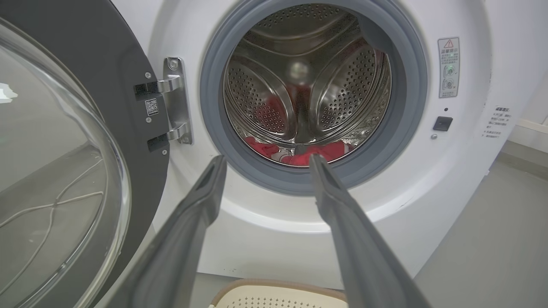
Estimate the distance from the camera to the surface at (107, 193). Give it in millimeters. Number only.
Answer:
232
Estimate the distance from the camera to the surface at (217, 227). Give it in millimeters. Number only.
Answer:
452
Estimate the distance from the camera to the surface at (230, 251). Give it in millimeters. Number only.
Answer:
492
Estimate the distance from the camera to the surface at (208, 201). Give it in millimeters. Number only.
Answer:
85
